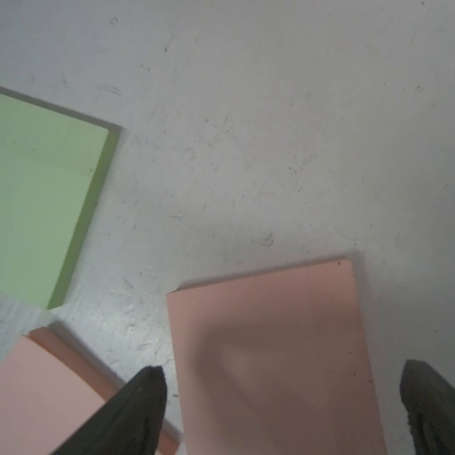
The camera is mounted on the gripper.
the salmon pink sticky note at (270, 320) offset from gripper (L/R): Right by 0.1 cm
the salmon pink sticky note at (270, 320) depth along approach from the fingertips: 2.3 cm
